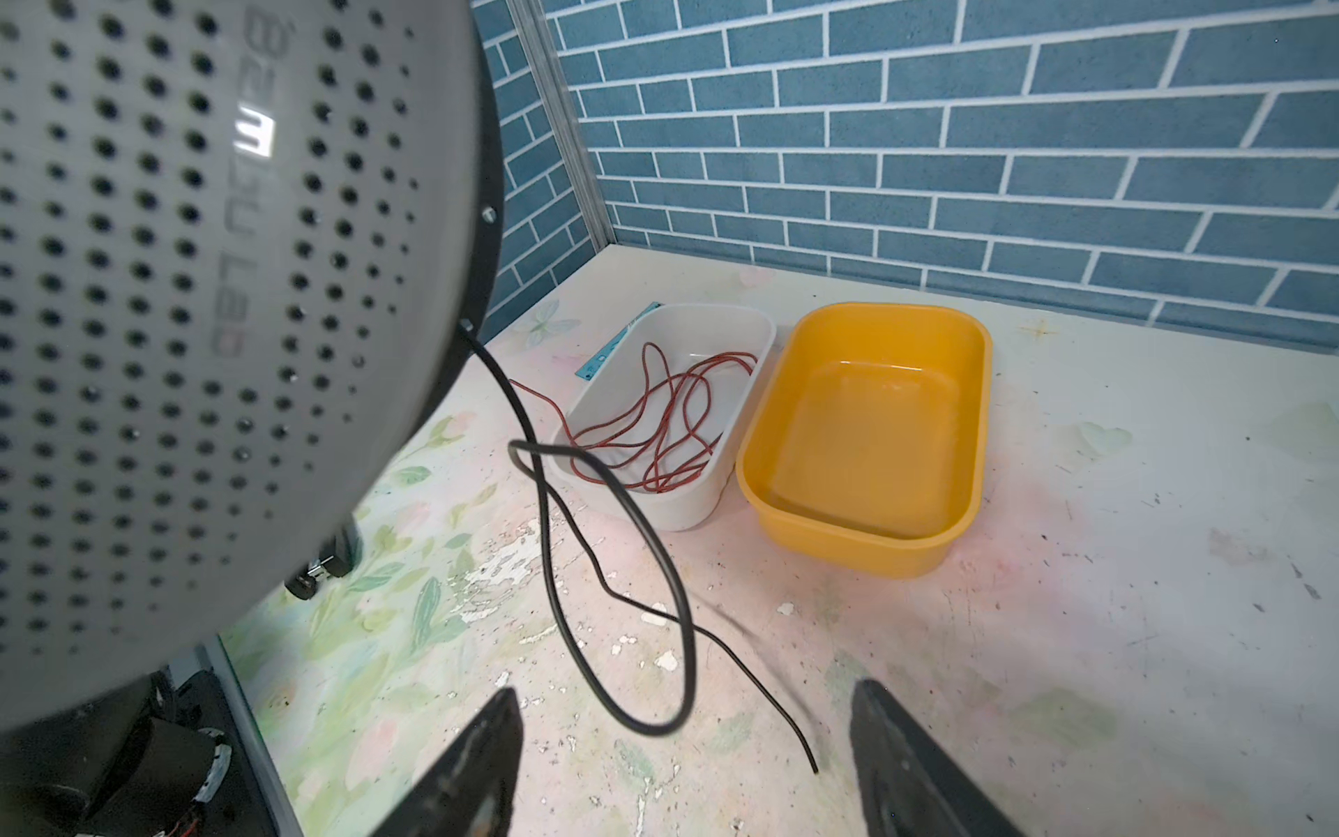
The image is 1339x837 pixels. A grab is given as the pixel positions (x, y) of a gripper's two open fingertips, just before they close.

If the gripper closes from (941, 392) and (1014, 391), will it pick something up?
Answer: Yes

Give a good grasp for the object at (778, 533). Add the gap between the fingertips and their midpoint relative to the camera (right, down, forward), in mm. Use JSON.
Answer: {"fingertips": [[933, 425], [1016, 440]], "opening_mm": 56, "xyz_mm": [227, -4, 366]}

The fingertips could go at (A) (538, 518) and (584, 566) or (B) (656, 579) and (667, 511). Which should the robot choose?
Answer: A

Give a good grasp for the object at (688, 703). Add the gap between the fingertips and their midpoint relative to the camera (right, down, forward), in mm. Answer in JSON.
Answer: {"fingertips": [[600, 729], [628, 691]], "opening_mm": 29, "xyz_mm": [-46, 176, 326]}

